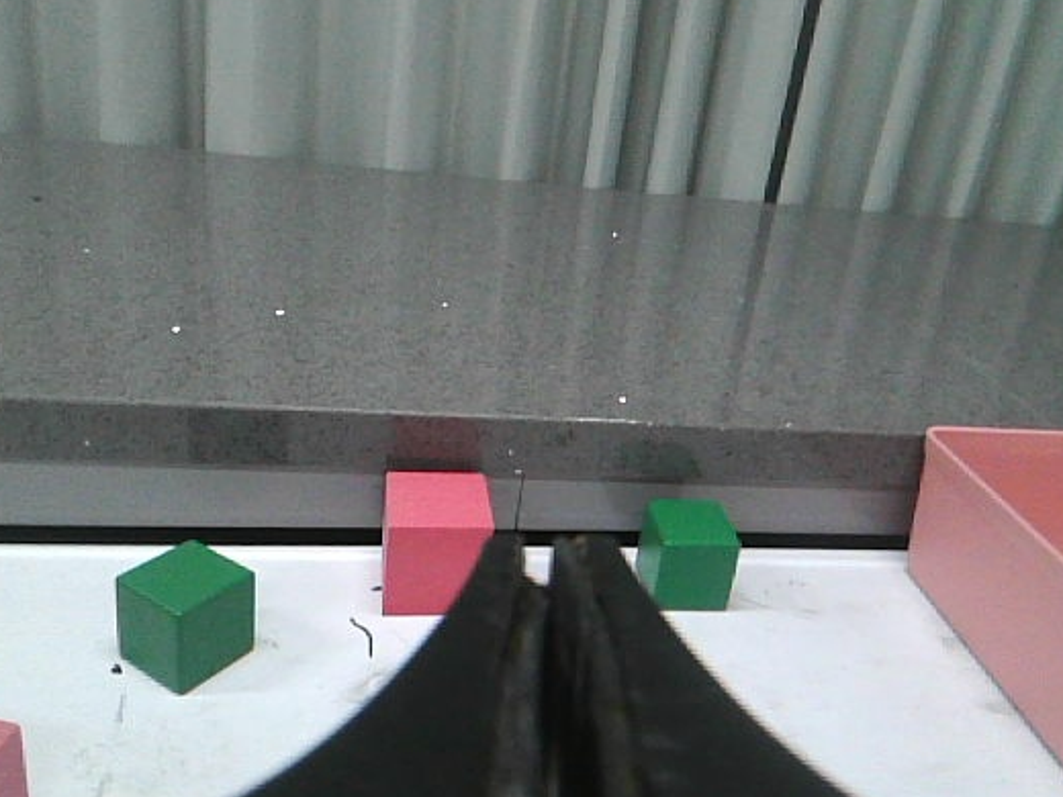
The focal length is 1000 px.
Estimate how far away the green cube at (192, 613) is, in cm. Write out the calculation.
Real size ≈ 7.1 cm
Edge pixels: (121, 648), (252, 585)
Size in pixels = √((252 − 121)² + (648 − 585)²) = 145 px
Distance from the camera = focal length × real size / size in pixels = 1000 × 7.1 / 145 = 49.0 cm
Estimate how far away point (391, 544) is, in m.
0.552
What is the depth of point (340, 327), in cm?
71.0
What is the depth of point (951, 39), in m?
1.249
